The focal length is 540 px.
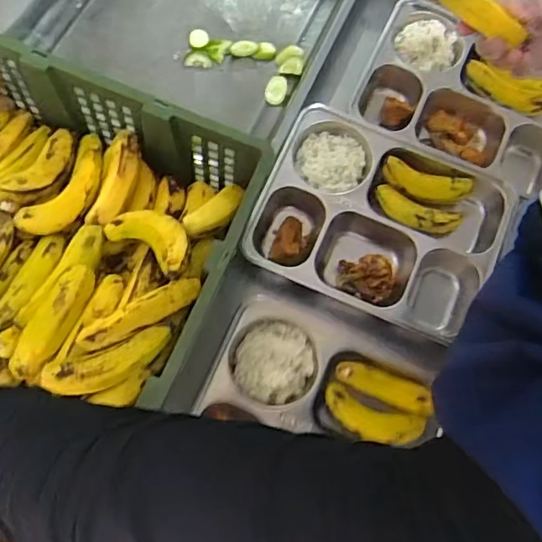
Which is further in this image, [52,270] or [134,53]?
[134,53]

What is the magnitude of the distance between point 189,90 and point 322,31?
0.21 meters

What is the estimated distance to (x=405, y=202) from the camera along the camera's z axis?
652 mm

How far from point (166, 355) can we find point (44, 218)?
195mm

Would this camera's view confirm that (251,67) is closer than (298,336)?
No

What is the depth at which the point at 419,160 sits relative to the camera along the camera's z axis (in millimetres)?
660

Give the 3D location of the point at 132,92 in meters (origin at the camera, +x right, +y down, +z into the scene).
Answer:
(-0.134, -0.173, 0.524)

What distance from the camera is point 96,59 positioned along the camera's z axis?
0.70 metres

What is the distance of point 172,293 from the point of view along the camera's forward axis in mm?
461

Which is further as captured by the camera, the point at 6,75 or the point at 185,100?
the point at 185,100

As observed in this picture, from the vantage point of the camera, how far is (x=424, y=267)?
0.66 meters

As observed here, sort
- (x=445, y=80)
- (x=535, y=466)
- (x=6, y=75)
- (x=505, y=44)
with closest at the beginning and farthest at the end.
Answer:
(x=535, y=466) → (x=505, y=44) → (x=6, y=75) → (x=445, y=80)

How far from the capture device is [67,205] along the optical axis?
533mm

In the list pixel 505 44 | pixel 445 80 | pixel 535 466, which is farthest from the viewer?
pixel 445 80

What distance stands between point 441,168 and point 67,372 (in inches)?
18.94

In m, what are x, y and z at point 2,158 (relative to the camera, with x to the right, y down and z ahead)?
(-0.281, -0.118, 0.564)

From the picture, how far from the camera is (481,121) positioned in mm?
708

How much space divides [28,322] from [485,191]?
529 millimetres

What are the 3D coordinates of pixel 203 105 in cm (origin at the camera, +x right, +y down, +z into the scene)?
(-9.1, -22.4, 72.9)

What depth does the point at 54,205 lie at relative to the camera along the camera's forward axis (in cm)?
53.3

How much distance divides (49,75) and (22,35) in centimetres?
24.9

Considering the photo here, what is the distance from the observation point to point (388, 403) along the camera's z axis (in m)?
0.58

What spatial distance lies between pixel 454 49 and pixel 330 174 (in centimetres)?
26.3
